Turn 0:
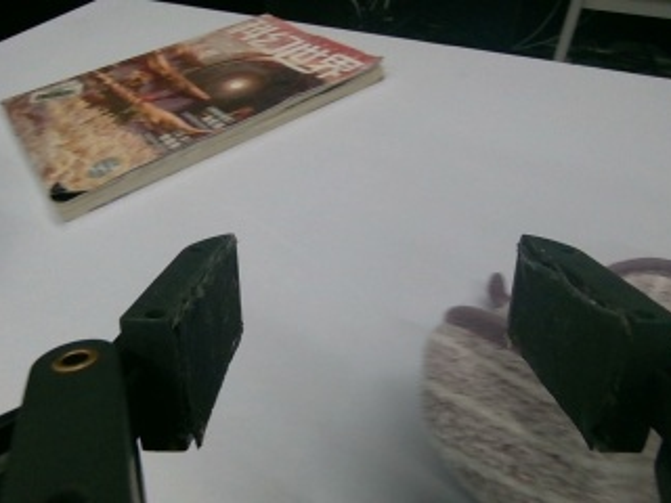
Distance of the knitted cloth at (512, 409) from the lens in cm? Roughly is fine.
13

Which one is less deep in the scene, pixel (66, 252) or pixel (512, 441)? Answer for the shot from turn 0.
pixel (512, 441)

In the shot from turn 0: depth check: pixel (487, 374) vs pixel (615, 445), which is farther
pixel (487, 374)

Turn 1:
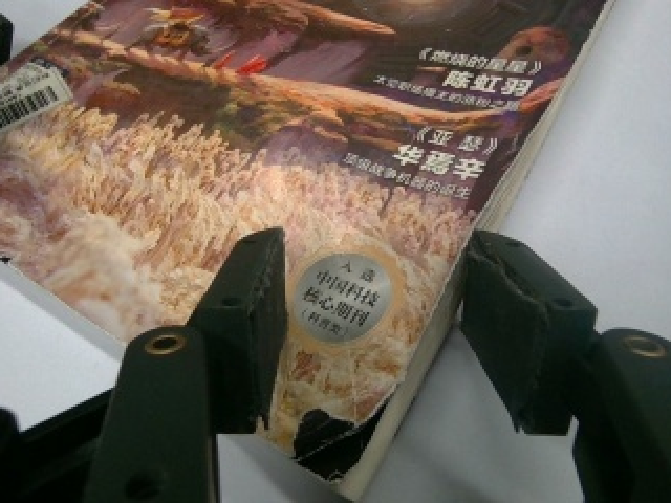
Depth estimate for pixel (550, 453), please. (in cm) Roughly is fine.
9

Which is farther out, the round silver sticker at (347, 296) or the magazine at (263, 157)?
magazine

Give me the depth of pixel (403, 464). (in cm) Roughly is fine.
9

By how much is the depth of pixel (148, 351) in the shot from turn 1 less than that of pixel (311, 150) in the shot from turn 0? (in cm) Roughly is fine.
25

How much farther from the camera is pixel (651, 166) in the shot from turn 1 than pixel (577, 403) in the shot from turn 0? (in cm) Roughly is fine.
5

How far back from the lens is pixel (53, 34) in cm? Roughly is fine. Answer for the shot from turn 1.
18

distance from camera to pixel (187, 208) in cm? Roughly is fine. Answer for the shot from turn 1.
11

